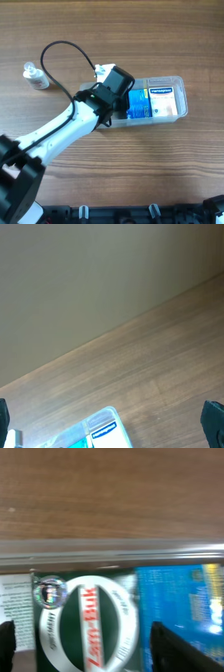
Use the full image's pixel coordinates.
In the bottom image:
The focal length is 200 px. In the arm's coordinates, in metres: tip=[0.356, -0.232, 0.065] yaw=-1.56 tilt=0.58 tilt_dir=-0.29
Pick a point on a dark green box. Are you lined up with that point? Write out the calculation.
Dark green box: at (83, 628)
Where the gripper would land: (76, 624)
Gap right in the picture ≈ 0.004 m
Gap up in the picture ≈ -0.003 m
Picture right, in the arm's axes = (cos(yaw), sin(yaw)) = (cos(-1.56), sin(-1.56)) = (0.011, -1.000)
Picture up, in the arm's axes = (-sin(yaw), cos(yaw)) = (1.000, 0.011)
Move = gap right * picture right + gap up * picture up = 0.004 * (0.011, -1.000) + (-0.003) * (1.000, 0.011) = (-0.003, -0.004) m
New position = tip + move = (0.356, -0.232) + (-0.003, -0.004) = (0.353, -0.236) m
Length of the move = sqrt((-0.003)^2 + (-0.004)^2) = 0.005 m
Lined up (within 0.02 m)? 0.005 < 0.02, so yes
